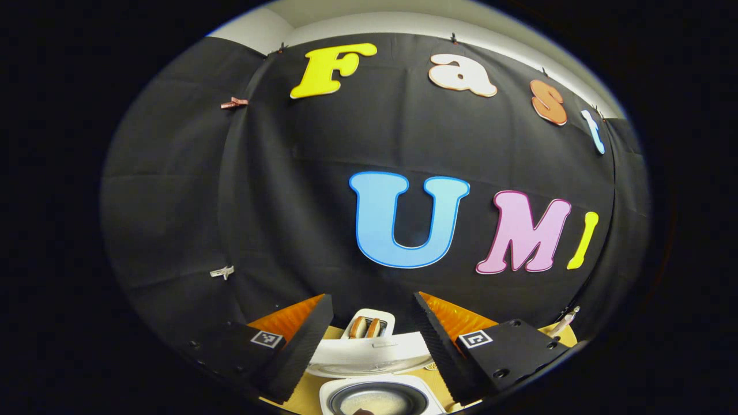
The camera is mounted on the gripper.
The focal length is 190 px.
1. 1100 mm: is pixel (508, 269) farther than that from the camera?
Nope
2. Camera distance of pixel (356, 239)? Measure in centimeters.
53.5 cm
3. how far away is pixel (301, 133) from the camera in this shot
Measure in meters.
0.511 m
